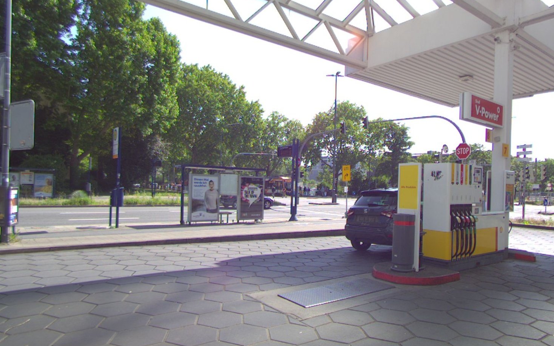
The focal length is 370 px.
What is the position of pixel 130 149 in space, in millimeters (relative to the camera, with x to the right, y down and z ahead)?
(-16471, -2505, 42191)

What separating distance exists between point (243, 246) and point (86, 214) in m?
12.1

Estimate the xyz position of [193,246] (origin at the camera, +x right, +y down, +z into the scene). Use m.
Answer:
(-1.94, 1.63, 8.59)

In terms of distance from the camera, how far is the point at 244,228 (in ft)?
41.4

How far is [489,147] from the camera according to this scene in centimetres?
842

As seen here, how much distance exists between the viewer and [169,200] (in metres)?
25.9

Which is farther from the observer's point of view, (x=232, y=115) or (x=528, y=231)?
(x=232, y=115)

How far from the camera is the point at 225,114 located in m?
64.5

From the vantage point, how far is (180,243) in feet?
29.3

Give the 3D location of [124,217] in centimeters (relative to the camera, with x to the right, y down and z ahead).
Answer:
(-700, 198, 1705)

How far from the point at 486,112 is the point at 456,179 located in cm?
205

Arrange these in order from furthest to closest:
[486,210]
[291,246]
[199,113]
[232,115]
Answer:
[232,115] > [199,113] > [291,246] > [486,210]

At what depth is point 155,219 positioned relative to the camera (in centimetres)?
1563

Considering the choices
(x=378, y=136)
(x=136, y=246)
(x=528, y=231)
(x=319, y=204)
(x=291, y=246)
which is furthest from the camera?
(x=378, y=136)

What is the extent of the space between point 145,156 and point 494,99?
39442 mm

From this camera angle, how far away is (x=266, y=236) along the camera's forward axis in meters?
10.9

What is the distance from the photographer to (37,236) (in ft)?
31.6

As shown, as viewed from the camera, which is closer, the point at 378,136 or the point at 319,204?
the point at 319,204

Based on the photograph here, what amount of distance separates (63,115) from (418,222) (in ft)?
122

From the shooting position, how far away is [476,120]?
7.98 meters

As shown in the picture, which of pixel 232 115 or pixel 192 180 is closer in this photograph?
pixel 192 180

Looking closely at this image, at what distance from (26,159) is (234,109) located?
31.4m

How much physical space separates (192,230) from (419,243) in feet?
23.2
